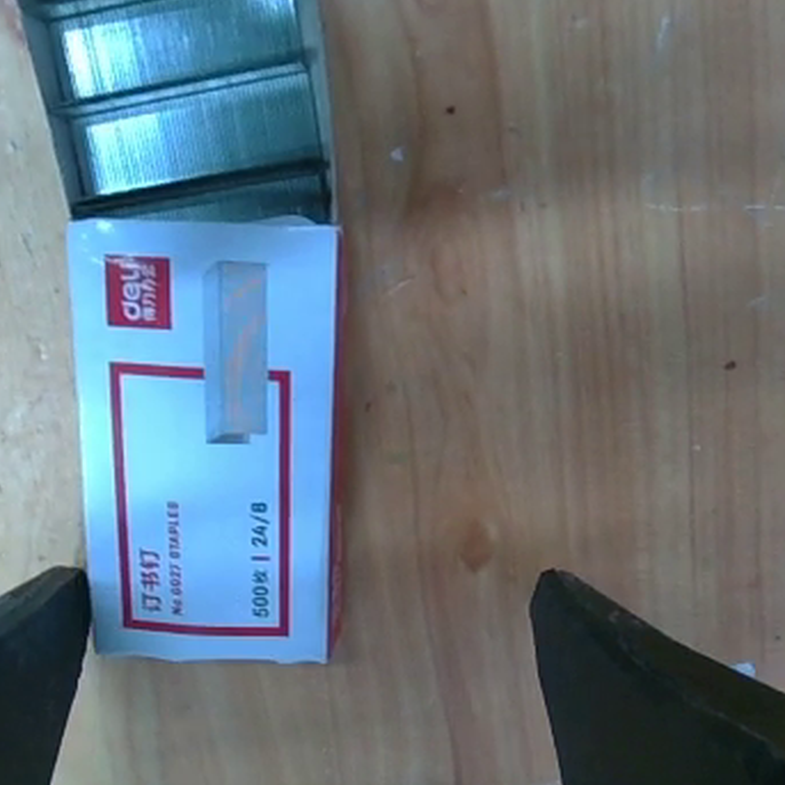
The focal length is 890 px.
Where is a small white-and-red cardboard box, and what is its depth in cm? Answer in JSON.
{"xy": [202, 319], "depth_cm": 12.6}
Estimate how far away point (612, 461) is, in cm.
14.5
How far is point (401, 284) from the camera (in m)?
0.137
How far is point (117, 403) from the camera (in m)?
0.130
